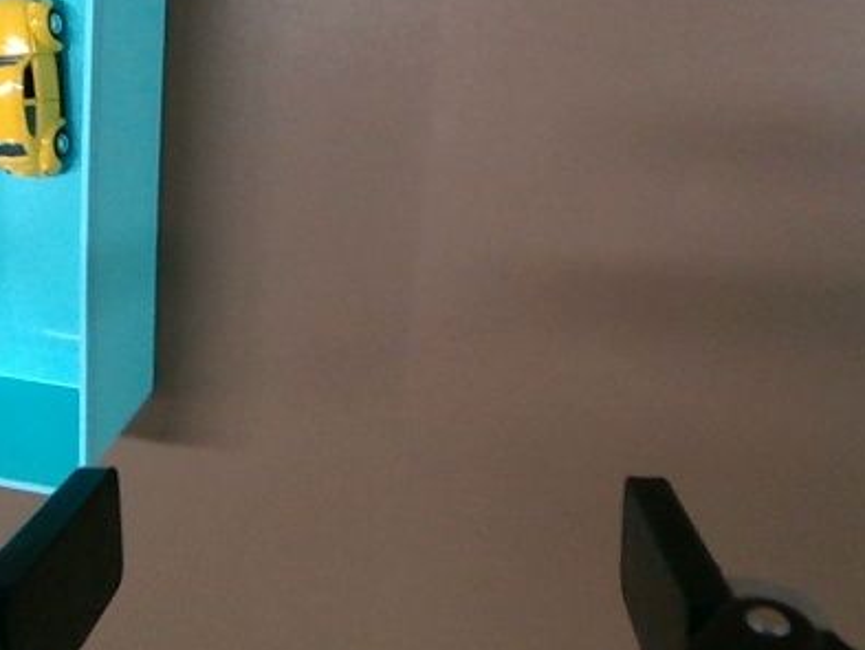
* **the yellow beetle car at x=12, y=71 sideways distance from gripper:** left by 21.8cm
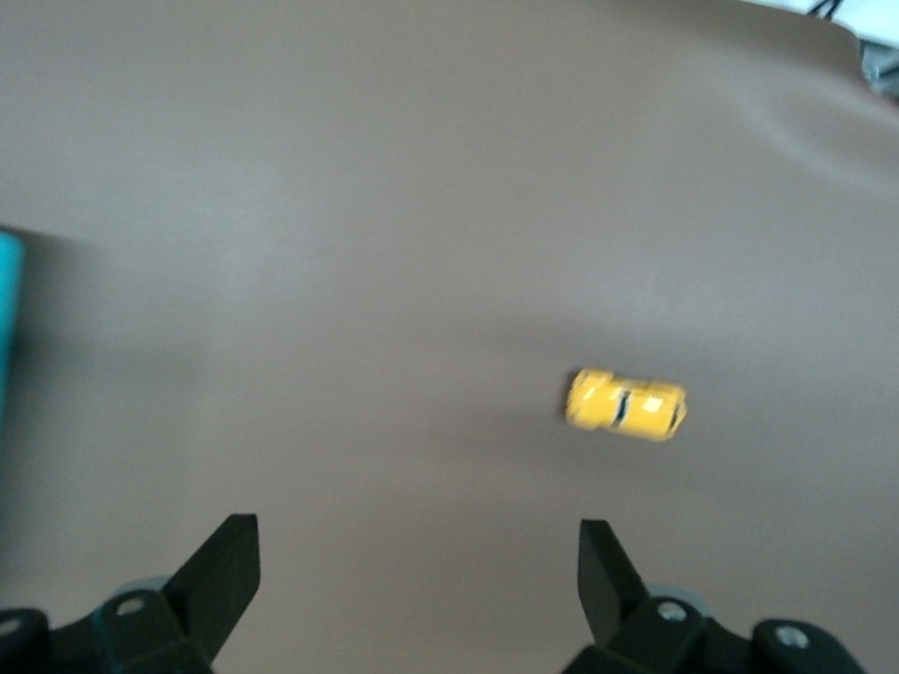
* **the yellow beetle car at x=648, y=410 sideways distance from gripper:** right by 17.9cm
